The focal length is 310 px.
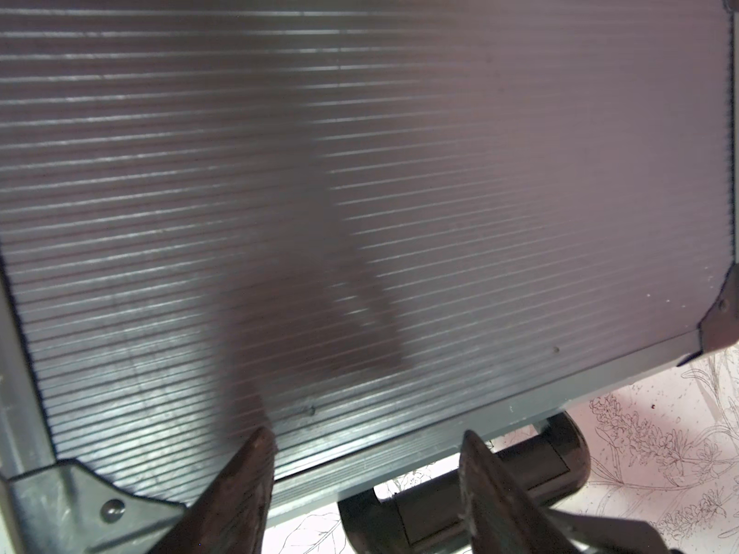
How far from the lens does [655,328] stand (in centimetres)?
15.0

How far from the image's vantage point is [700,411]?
1.041 ft

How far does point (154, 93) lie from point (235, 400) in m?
0.091

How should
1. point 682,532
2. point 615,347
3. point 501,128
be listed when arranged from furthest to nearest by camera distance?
1. point 682,532
2. point 615,347
3. point 501,128

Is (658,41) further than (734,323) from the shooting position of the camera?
No

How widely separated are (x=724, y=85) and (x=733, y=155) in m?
0.033

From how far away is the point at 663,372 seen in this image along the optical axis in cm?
29.8

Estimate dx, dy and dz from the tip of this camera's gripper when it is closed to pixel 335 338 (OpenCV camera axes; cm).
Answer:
(-1.2, -2.9, 1.3)

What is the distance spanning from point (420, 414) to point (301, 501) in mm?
50

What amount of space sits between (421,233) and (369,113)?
0.041 m

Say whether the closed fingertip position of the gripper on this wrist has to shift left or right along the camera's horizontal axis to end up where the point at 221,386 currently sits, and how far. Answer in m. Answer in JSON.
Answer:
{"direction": "left", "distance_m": 0.049}

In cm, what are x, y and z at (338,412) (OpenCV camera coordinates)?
(-1.1, 4.6, 11.3)

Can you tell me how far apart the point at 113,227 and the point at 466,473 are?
0.119 meters

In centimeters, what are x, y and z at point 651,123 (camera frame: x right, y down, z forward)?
(12.5, -6.4, 13.7)

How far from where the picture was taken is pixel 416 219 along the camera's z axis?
110mm

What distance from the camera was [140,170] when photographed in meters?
0.090

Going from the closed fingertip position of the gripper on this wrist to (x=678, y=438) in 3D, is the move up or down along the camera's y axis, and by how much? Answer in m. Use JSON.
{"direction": "down", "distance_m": 0.102}

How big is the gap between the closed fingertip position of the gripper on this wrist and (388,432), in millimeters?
23

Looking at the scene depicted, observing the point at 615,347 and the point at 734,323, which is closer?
the point at 615,347

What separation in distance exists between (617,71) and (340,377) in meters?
0.162

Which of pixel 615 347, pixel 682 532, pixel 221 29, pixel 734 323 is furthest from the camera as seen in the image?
pixel 682 532

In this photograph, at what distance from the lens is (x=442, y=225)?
11.3 cm

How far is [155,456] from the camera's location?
9.6cm

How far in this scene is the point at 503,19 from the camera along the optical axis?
0.111 m

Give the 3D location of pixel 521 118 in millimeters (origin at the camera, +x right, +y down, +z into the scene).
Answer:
(58, -57, 117)

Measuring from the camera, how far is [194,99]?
91mm

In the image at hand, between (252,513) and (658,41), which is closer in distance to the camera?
(252,513)
